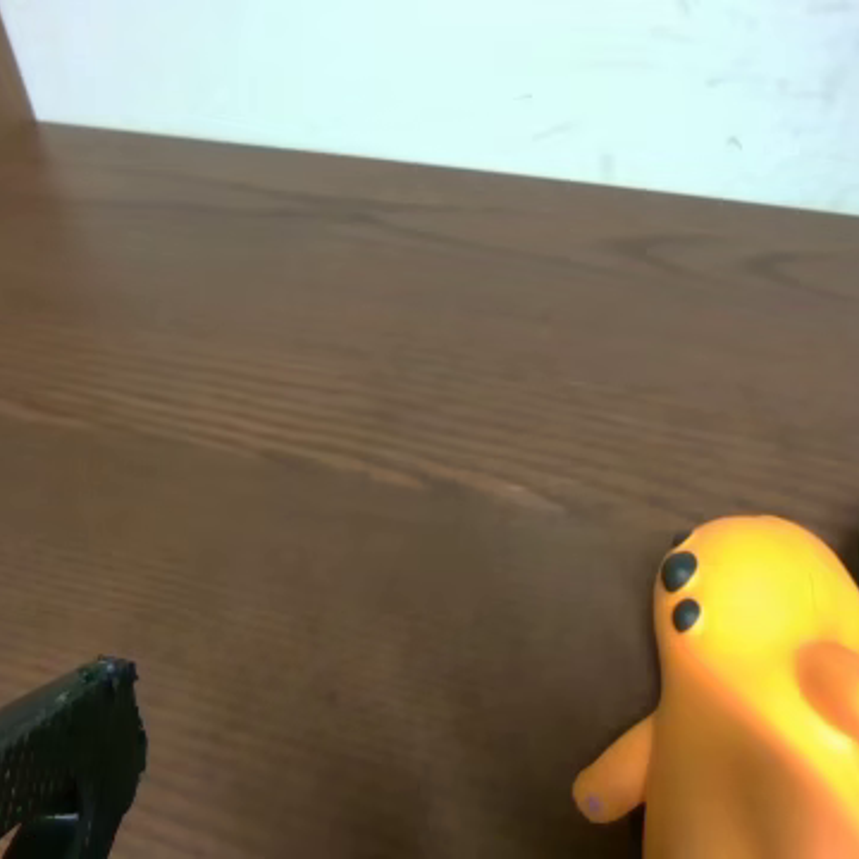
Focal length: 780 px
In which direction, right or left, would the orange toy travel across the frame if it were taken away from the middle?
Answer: Right
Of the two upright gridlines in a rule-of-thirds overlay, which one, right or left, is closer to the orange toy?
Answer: Right
